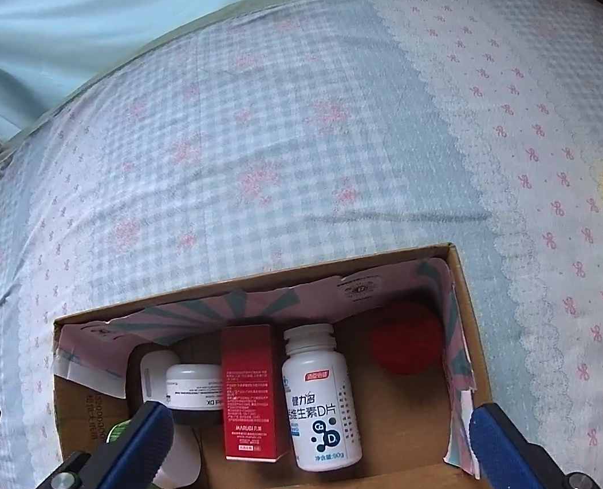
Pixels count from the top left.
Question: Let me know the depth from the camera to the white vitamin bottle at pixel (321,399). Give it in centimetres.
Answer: 21.8 centimetres

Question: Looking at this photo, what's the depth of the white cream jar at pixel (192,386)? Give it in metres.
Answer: 0.239 metres

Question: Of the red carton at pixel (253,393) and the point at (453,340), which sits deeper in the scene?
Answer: the red carton at pixel (253,393)

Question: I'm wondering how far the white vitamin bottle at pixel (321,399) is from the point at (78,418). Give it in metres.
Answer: 0.209 metres

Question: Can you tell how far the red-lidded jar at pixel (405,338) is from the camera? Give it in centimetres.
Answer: 22.6 centimetres

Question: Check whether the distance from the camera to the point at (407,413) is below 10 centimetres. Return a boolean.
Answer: false

